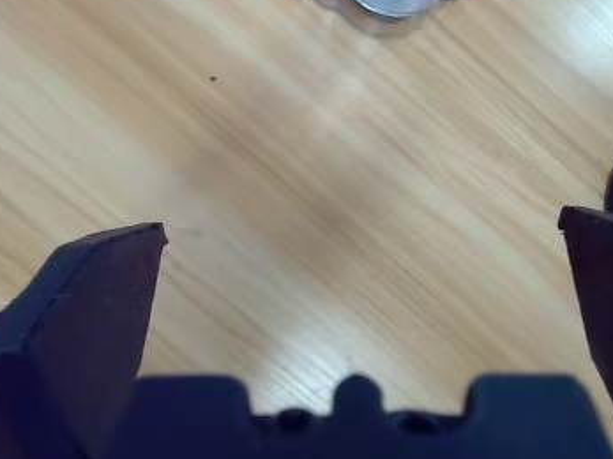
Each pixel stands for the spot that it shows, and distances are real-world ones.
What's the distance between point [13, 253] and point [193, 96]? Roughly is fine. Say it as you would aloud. One hundred twenty-nine millimetres
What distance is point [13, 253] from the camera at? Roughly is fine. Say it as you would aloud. Two hundred ninety-four millimetres
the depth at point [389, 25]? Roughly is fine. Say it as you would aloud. Three hundred twenty millimetres
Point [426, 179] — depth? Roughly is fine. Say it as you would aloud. Three hundred twenty-three millimetres
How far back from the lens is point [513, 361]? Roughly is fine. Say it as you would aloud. Three hundred eleven millimetres
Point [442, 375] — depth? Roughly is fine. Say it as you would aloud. Three hundred six millimetres
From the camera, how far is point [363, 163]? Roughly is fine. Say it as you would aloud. Three hundred twenty millimetres
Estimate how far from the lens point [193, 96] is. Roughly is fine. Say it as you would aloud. Three hundred sixteen millimetres
